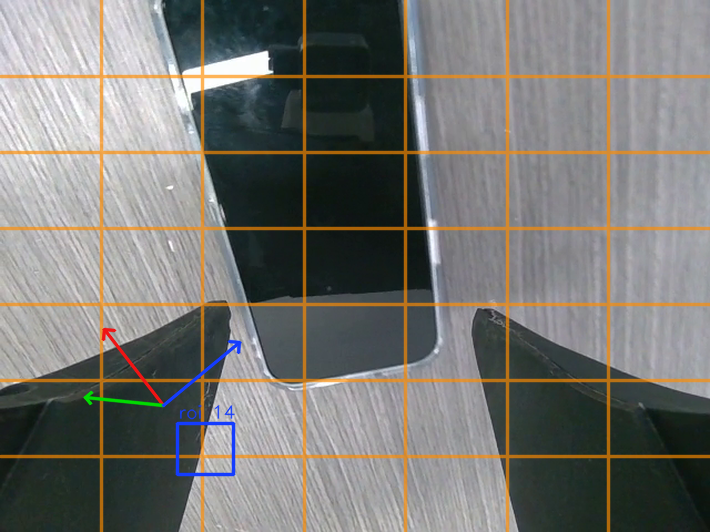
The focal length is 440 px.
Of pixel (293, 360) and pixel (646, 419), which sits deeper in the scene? Between pixel (646, 419) and pixel (293, 360), the one that lies farther from the camera is pixel (293, 360).
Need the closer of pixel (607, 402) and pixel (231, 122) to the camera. Between pixel (607, 402) and pixel (231, 122), the one more in the foreground is pixel (607, 402).
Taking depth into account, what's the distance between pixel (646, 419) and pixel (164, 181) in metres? The real-world distance between pixel (646, 419) and pixel (164, 181) is approximately 0.149m.
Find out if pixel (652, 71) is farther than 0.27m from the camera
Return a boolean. False
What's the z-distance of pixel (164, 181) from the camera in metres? Pixel (164, 181) appears at a camera distance of 0.150m.
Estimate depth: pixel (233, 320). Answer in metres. The z-distance from the camera to pixel (233, 320) is 0.173m.
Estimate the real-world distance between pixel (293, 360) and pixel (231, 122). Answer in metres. The distance separating pixel (293, 360) and pixel (231, 122) is roughly 0.091m.
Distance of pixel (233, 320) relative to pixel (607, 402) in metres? The distance from pixel (607, 402) to pixel (233, 320) is 0.137m.
